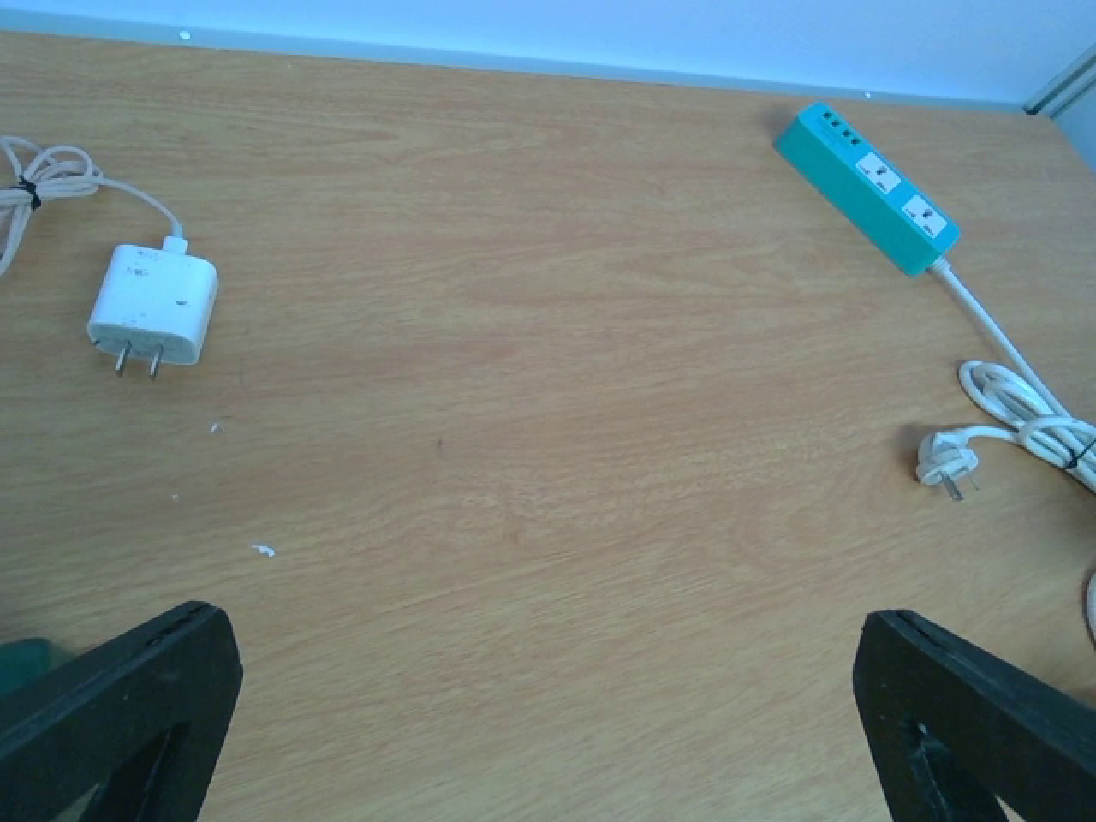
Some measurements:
Width-wise, the teal power strip seen at (x=819, y=144) comes in at 6 cm.
When the white charger seen at (x=154, y=307) and the teal power strip seen at (x=819, y=144) are compared by distance to the camera, the closer is the white charger.
At full length, the teal power strip seen at (x=819, y=144) measures close to 15 cm.
